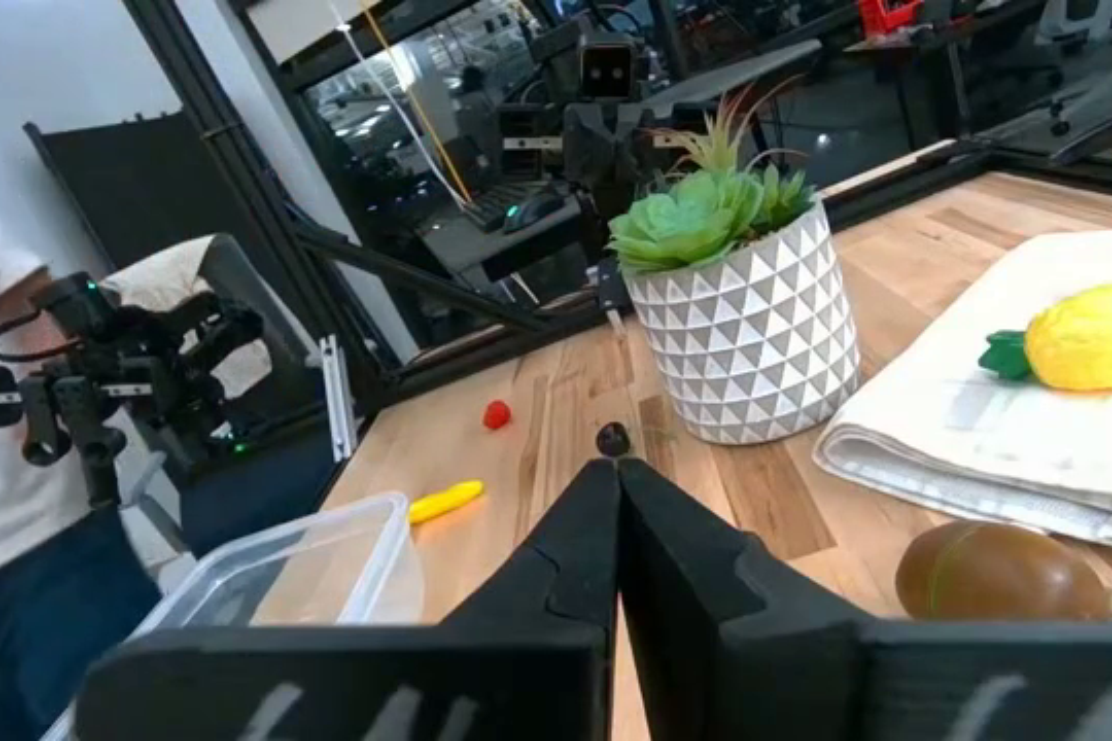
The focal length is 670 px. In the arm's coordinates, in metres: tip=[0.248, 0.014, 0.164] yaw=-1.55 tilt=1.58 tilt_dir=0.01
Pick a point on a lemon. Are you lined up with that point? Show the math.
Lemon: pixel (1102, 342)
Going straight down, the gripper lands: below the image
Error right in the image ≈ 0.199 m
Error up in the image ≈ 0.181 m
Image right, in the arm's axes = (cos(yaw), sin(yaw)) = (cos(-1.55), sin(-1.55)) = (0.021, -1.000)
Image up, in the arm's axes = (-sin(yaw), cos(yaw)) = (1.000, 0.021)
Move = error right * image right + error up * image up = 0.199 * (0.021, -1.000) + 0.181 * (1.000, 0.021) = (0.185, -0.195) m
New position = tip + move = (0.248, 0.014) + (0.185, -0.195) = (0.433, -0.181) m
Distance to move = sqrt(0.185^2 + (-0.195)^2) = 0.269 m
Lined up (within 0.02 m)? 0.269 >= 0.02, so no
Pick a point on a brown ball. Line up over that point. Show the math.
Brown ball: pixel (983, 569)
Going straight down, the gripper lands: below the image
Error right in the image ≈ 0.091 m
Error up in the image ≈ 0.093 m
Image right, in the arm's axes = (cos(yaw), sin(yaw)) = (cos(-1.55), sin(-1.55)) = (0.021, -1.000)
Image up, in the arm's axes = (-sin(yaw), cos(yaw)) = (1.000, 0.021)
Move = error right * image right + error up * image up = 0.091 * (0.021, -1.000) + 0.093 * (1.000, 0.021) = (0.095, -0.089) m
New position = tip + move = (0.248, 0.014) + (0.095, -0.089) = (0.343, -0.075) m
Distance to move = sqrt(0.095^2 + (-0.089)^2) = 0.130 m
Already lined up (within 0.02 m)? 0.130 >= 0.02, so no
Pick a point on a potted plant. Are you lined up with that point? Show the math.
Potted plant: pixel (721, 243)
Going straight down, the gripper lands: below the image
Error right in the image ≈ 0.073 m
Error up in the image ≈ 0.284 m
Image right, in the arm's axes = (cos(yaw), sin(yaw)) = (cos(-1.55), sin(-1.55)) = (0.021, -1.000)
Image up, in the arm's axes = (-sin(yaw), cos(yaw)) = (1.000, 0.021)
Move = error right * image right + error up * image up = 0.073 * (0.021, -1.000) + 0.284 * (1.000, 0.021) = (0.286, -0.067) m
New position = tip + move = (0.248, 0.014) + (0.286, -0.067) = (0.534, -0.053) m
Distance to move = sqrt(0.286^2 + (-0.067)^2) = 0.294 m
Lined up (within 0.02 m)? 0.294 >= 0.02, so no
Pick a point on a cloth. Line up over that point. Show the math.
Cloth: pixel (1032, 455)
Going straight down, the gripper lands: below the image
Error right in the image ≈ 0.155 m
Error up in the image ≈ 0.169 m
Image right, in the arm's axes = (cos(yaw), sin(yaw)) = (cos(-1.55), sin(-1.55)) = (0.021, -1.000)
Image up, in the arm's axes = (-sin(yaw), cos(yaw)) = (1.000, 0.021)
Move = error right * image right + error up * image up = 0.155 * (0.021, -1.000) + 0.169 * (1.000, 0.021) = (0.172, -0.151) m
New position = tip + move = (0.248, 0.014) + (0.172, -0.151) = (0.420, -0.137) m
Distance to move = sqrt(0.172^2 + (-0.151)^2) = 0.229 m
Already lined up (within 0.02 m)? 0.229 >= 0.02, so no
